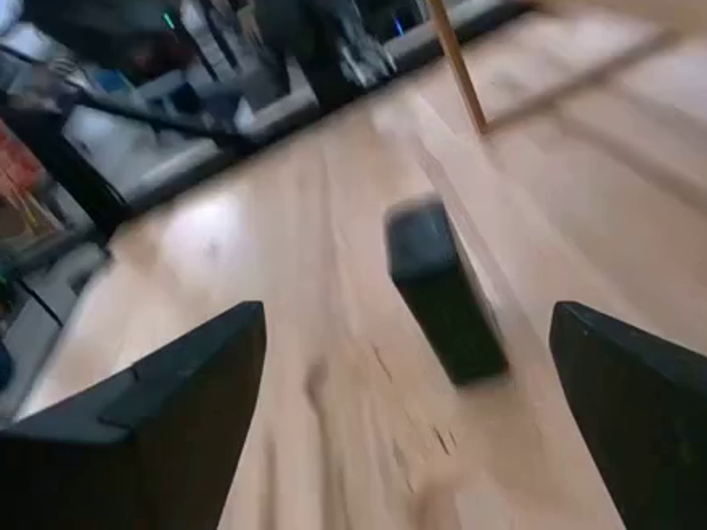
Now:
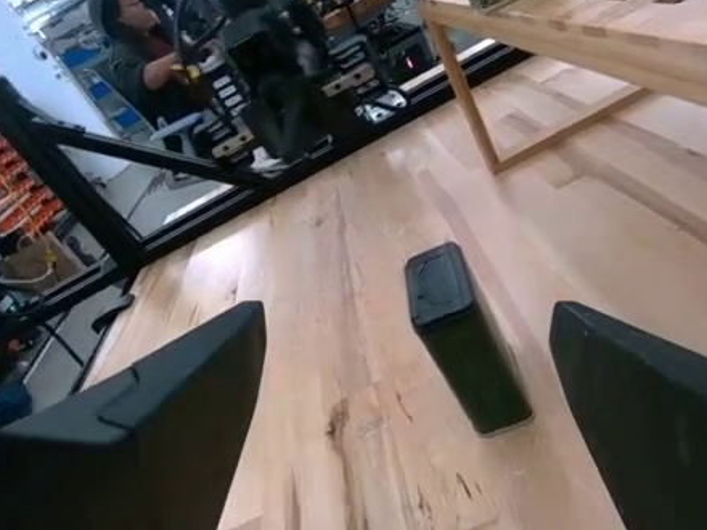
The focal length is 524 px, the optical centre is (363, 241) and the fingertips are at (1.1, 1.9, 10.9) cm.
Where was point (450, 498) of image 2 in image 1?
[425, 449]
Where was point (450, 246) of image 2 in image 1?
[434, 207]
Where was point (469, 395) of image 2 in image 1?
[447, 349]
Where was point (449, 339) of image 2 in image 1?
[427, 291]
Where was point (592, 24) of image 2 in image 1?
out of view
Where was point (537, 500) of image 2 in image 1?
[509, 449]
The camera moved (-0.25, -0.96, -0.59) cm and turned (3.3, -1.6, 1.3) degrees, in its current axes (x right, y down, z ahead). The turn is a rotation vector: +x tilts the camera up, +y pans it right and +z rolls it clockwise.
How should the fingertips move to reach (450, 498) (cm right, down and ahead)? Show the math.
Match in image 1: (425, 449)
Lens distortion: small
Without the rotation = (425, 449) rotated by (-3.3, 1.6, -1.3) degrees = (447, 484)
Parallax in y = 484 - 498 = -14 px
Pixels from centre = 484 - 241 = 243 px
Depth = (focal length * move down - pixels from centre * move ahead) / parallax = (524 * (-0.96) - 243 * (-0.59)) / (-14) = (-503.04 - (-143.37)) / (-14) = -359.67 / (-14) = 25.7 cm
Right of the camera = (x - centre x) * depth / focal length = (450 - 363) * 25.7 / 524 = 4.3 cm
Down from the camera = (y - centre y) * depth / focal length = (498 - 241) * 25.7 / 524 = 12.6 cm
From the fingertips = (right, down, depth) - fingertips = (4.3, 12.6, 25.7) - (1.1, 1.9, 10.9) = (3.2, 10.7, 14.8) cm
Between the fingers? no
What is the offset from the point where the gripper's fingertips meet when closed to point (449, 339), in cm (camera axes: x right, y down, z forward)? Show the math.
Match in image 1: (427, 291)
Lens distortion: small
Without the rotation = (427, 291) rotated by (-3.3, 1.6, -1.3) degrees = (444, 320)
Parallax in y = 320 - 339 = -19 px
Pixels from centre = 320 - 241 = 79 px
Depth = (focal length * move down - pixels from centre * move ahead) / parallax = (524 * (-0.96) - 79 * (-0.59)) / (-19) = (-503.04 - (-46.61)) / (-19) = -456.43 / (-19) = 24.0 cm
Right of the camera = (x - centre x) * depth / focal length = (449 - 363) * 24.0 / 524 = 3.9 cm
Down from the camera = (y - centre y) * depth / focal length = (339 - 241) * 24.0 / 524 = 4.5 cm
From the fingertips = (right, down, depth) - fingertips = (3.9, 4.5, 24.0) - (1.1, 1.9, 10.9) = (2.8, 2.6, 13.1) cm
Between the fingers? no
